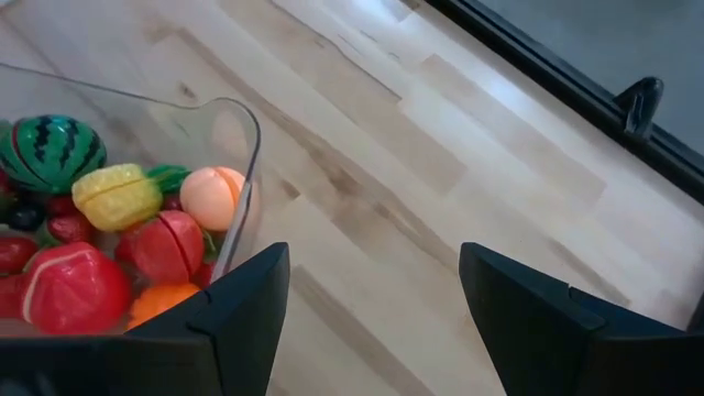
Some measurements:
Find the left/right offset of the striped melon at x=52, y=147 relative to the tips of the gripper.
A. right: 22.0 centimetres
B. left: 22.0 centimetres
B
